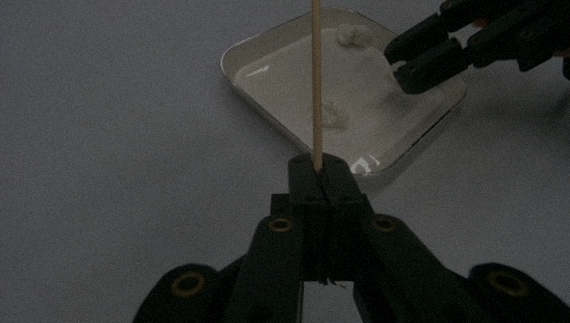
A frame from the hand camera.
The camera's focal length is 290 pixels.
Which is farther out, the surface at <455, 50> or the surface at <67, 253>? surface at <455, 50>
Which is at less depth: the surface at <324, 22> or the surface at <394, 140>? surface at <394, 140>
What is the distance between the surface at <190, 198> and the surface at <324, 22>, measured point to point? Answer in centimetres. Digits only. 20.8
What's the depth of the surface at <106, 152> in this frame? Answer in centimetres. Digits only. 18.5
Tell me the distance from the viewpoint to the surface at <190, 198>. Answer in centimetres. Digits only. 17.2
